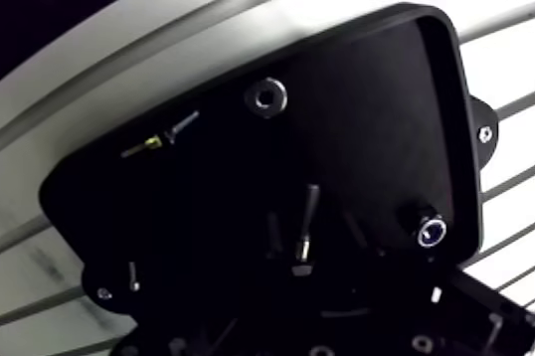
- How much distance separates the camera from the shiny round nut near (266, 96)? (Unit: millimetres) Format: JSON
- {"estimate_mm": 156}
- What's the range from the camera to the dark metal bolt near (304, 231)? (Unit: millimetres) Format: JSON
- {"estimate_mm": 180}
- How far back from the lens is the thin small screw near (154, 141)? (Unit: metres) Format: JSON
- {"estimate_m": 0.16}
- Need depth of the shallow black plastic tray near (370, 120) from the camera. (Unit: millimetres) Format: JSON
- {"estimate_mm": 163}
